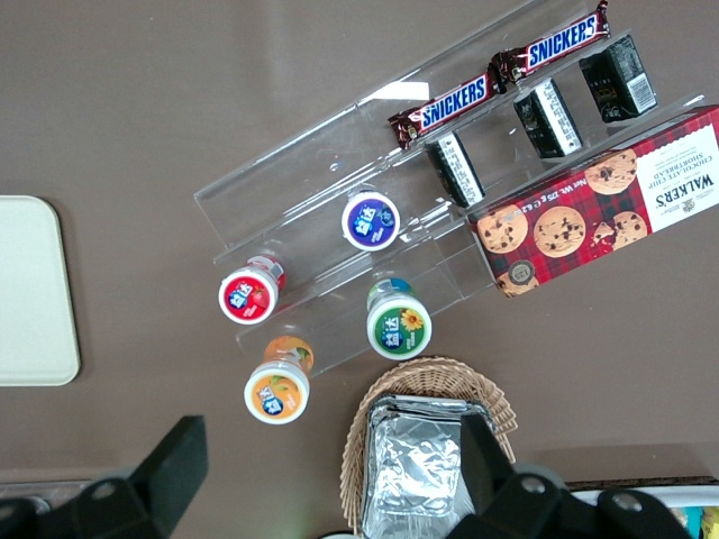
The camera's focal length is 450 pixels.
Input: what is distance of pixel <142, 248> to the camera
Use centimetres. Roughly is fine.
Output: 58
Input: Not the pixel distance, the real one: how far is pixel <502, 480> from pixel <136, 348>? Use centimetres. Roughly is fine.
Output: 62
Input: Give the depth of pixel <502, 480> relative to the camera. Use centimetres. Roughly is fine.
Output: 10
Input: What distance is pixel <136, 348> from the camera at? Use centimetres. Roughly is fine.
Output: 62
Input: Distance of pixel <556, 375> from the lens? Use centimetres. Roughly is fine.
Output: 63
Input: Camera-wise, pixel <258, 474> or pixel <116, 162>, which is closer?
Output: pixel <116, 162>
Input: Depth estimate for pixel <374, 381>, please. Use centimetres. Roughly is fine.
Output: 63
